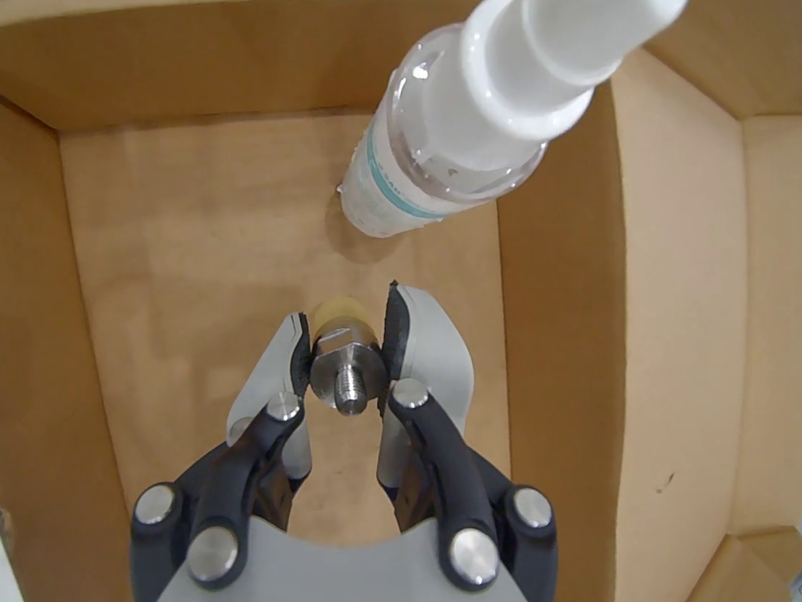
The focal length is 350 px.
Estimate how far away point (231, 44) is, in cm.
11.2
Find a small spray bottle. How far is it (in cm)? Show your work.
Location: (466, 119)
Endpoints: (460, 24), (570, 126)
Size in pixels = sqrt((570 - 460)^2 + (126 - 24)^2) = 150 px
True size: about 2.6 cm
Depth = focal length * true size / size in pixels = 350 * 2.6 / 150 = 6.1 cm
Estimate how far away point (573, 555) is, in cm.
16.6
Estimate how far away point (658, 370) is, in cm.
14.3
